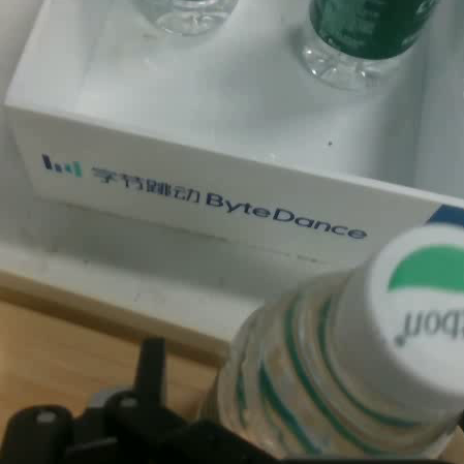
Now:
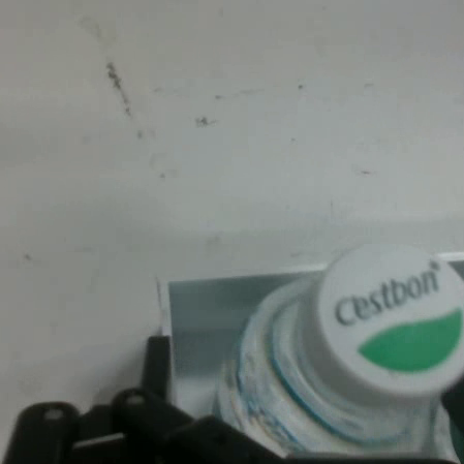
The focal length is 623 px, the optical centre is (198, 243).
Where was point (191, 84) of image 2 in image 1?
out of view
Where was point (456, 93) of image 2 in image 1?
out of view
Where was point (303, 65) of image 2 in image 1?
out of view
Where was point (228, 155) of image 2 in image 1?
out of view
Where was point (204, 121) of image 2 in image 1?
out of view
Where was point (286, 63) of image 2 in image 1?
out of view
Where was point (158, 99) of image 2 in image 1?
out of view
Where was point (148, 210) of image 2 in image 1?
out of view
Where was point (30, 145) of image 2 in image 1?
out of view
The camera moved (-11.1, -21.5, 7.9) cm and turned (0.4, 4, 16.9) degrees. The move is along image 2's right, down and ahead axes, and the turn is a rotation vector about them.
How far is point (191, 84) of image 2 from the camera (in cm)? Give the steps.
In image 1: out of view, so can't triangulate
Estimated depth: about 38.3 cm
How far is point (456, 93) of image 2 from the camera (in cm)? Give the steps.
In image 1: out of view, so can't triangulate
Estimated depth: about 38.2 cm
